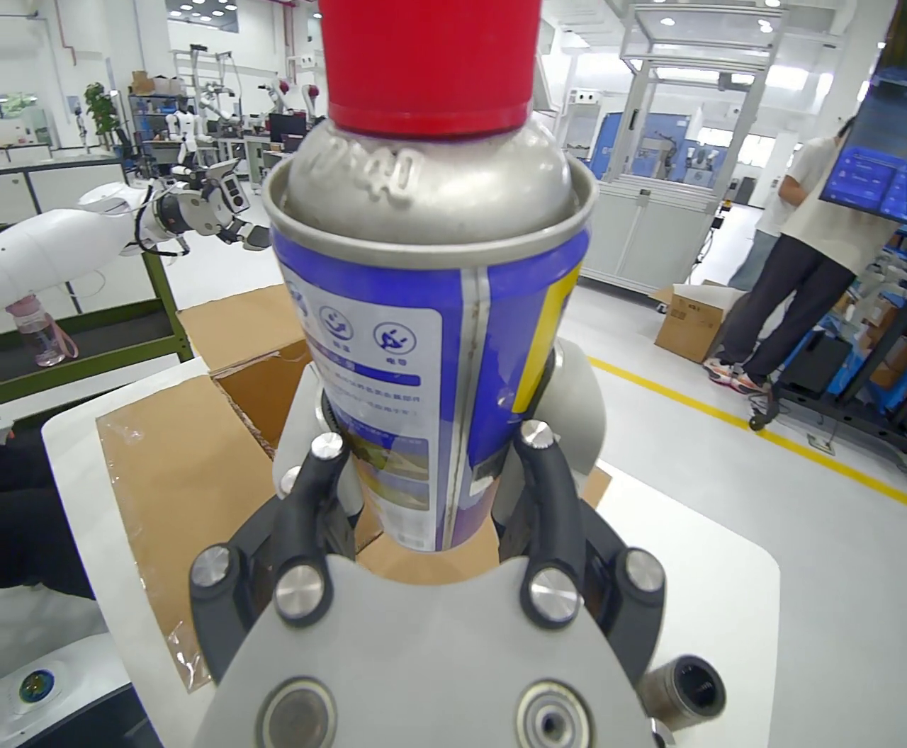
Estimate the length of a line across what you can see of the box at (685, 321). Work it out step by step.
Physical span ≈ 43.3 cm
Edges: (672, 351), (701, 286)
Span in pixels = √((701 - 672)² + (351 - 286)²) = 71 px
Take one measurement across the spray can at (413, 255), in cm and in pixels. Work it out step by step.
Physical span ≈ 5.8 cm
Edges: (267, 209), (565, 304)
Span in pixels = √((565 - 267)² + (304 - 209)²) = 313 px
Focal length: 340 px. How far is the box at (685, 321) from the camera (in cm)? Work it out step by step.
Distance from the camera = focal length × physical span / span in pixels = 340 × 43.3 / 71 = 207.4 cm
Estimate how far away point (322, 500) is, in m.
0.076
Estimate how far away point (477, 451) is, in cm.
8.7
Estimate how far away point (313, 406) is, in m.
0.099
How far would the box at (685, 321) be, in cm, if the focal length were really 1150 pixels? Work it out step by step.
Distance from the camera = focal length × physical span / span in pixels = 1150 × 43.3 / 71 = 701.3 cm
